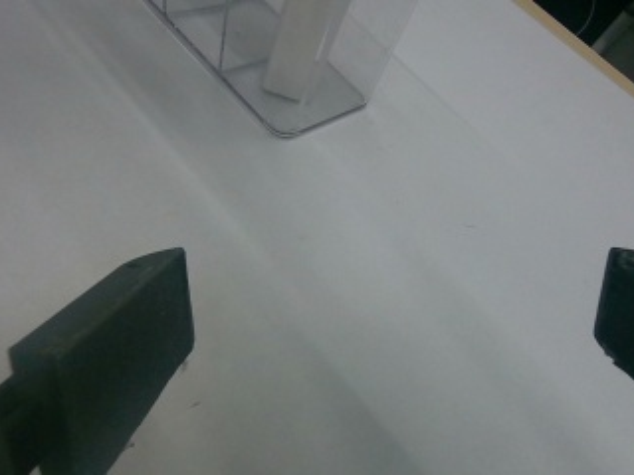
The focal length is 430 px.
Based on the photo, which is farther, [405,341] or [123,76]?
[123,76]

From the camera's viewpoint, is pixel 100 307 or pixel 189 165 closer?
pixel 100 307

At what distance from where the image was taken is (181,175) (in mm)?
162

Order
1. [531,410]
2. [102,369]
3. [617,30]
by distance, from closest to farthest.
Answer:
[102,369]
[531,410]
[617,30]

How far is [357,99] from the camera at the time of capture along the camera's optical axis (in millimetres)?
203

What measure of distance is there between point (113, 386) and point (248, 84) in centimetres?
14.2

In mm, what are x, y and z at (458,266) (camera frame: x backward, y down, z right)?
(-173, 12, 58)

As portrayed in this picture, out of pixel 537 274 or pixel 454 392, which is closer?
pixel 454 392

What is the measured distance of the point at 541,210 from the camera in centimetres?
20.8

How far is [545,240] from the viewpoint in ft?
0.643

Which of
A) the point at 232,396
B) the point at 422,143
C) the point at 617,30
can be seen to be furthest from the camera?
the point at 617,30

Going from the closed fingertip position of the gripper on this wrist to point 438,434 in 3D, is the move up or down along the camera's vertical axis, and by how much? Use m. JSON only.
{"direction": "down", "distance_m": 0.056}

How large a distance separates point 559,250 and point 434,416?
110 millimetres

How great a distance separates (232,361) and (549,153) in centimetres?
21.0

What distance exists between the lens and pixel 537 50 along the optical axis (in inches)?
12.16

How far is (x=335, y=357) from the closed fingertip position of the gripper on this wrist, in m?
0.044

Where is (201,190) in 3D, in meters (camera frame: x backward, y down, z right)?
(-0.161, -0.017, -0.042)

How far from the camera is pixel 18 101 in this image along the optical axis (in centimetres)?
16.1

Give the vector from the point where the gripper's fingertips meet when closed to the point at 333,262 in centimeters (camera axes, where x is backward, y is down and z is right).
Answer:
(-4.8, 0.3, -1.2)

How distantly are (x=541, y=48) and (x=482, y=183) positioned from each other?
0.182 meters

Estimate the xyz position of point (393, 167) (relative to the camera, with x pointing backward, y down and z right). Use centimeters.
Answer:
(-19.5, -3.2, 3.5)

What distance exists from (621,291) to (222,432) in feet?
0.335

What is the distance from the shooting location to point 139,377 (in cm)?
7.7

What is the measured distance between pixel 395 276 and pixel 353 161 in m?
0.058

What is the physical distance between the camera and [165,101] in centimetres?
18.0

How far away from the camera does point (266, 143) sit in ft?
0.598

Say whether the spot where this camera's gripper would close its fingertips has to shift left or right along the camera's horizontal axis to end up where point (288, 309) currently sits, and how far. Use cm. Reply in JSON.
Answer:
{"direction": "left", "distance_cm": 2.7}
